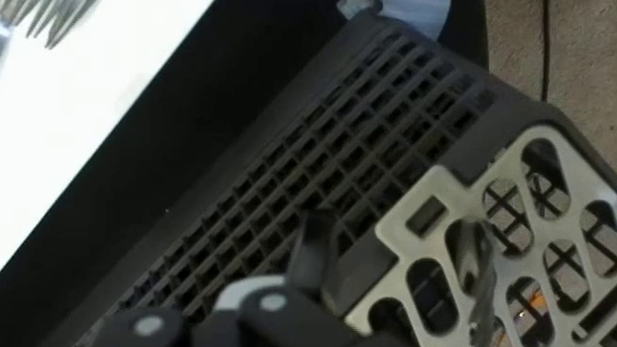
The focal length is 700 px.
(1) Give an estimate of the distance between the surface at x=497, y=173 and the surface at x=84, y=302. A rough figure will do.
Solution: 20 centimeters
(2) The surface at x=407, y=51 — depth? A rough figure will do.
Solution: 26 centimeters
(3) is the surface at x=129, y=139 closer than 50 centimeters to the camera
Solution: yep
